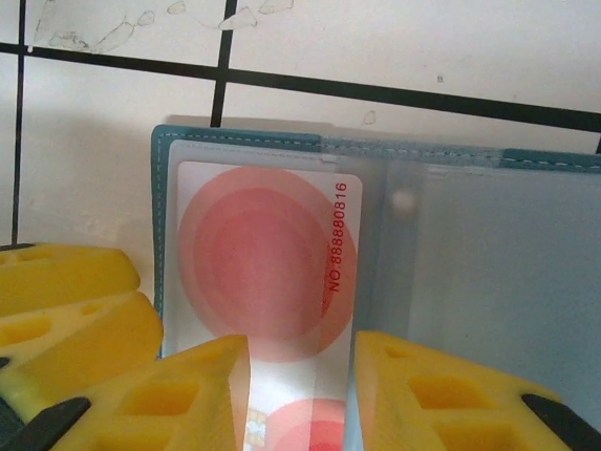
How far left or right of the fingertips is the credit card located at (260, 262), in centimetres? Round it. Best guess: 1 centimetre to the left.
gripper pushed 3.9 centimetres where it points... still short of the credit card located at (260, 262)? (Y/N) N
